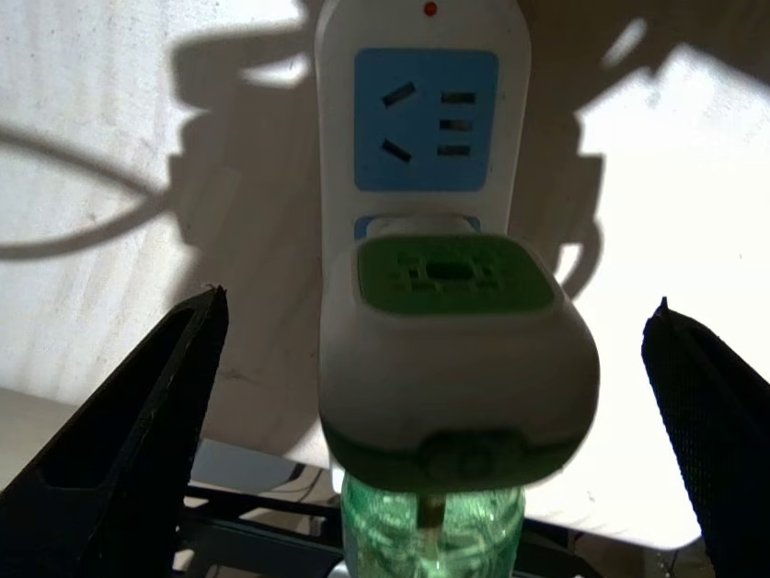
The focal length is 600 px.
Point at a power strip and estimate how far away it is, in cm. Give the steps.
Position in the image: (419, 61)
Opposite edges: (320, 139), (520, 132)
Apparent size = sqrt((520 - 320)^2 + (139 - 132)^2) = 200 px
Physical size ≈ 4.4 cm
Distance = focal length * physical size / apparent size = 600 * 4.4 / 200 = 13.2 cm
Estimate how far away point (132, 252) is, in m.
0.205
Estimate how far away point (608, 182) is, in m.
0.195
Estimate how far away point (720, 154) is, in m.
0.188
